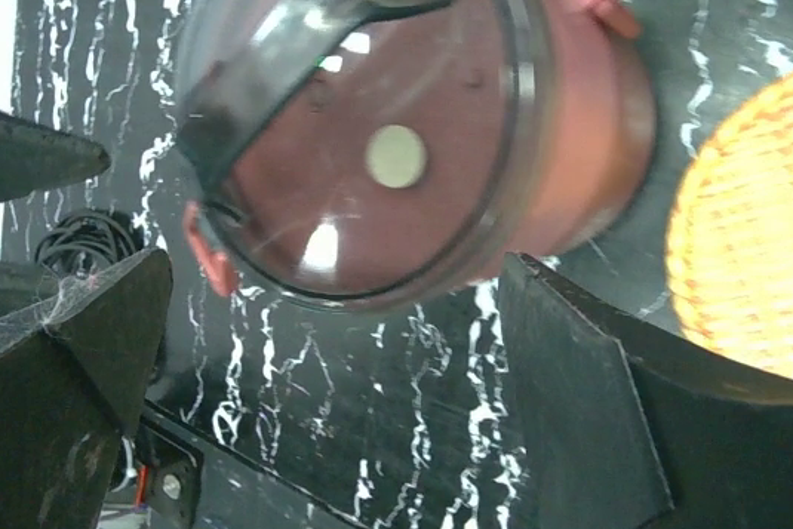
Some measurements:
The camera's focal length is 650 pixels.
> In this image, should the gripper shift left or right to narrow the gap between itself and the lid? Format: JSON
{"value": "right"}
> Would the fingertips undershoot the level of the lid were the gripper moved 3 cm forward along its axis? Format: JSON
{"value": true}
